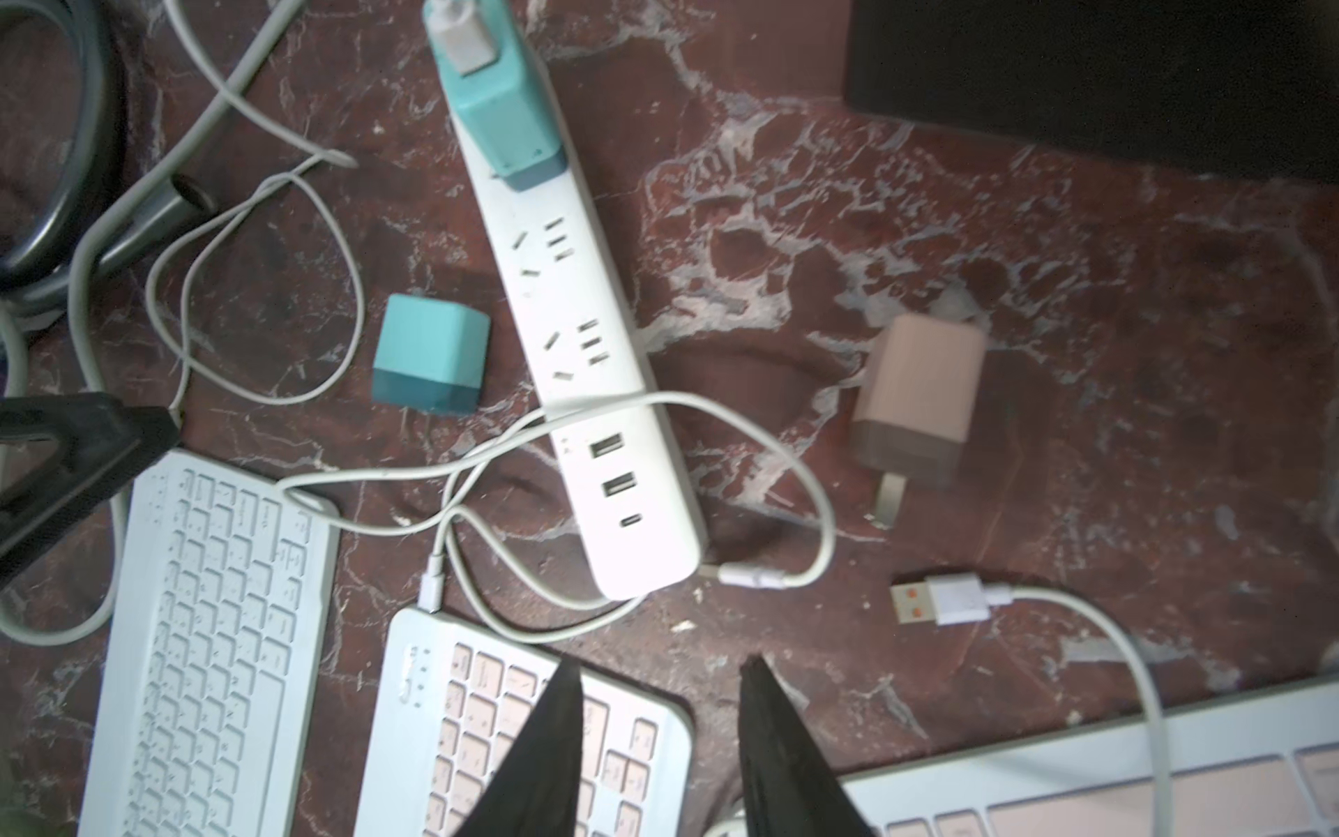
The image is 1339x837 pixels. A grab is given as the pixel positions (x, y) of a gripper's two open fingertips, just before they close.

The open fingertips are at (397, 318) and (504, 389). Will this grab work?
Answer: Yes

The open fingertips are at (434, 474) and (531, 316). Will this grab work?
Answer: No

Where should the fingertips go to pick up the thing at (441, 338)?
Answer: [[441, 458], [474, 264]]

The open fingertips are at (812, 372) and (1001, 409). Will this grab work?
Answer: Yes

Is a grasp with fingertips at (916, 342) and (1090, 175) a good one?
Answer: No

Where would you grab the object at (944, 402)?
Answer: [[825, 384], [978, 421]]

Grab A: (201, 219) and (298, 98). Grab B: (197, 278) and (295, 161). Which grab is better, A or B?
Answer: B

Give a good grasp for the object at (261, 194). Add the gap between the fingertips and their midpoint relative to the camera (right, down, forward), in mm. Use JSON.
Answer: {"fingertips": [[231, 198], [257, 260]], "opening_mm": 40, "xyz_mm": [-226, -93, 257]}

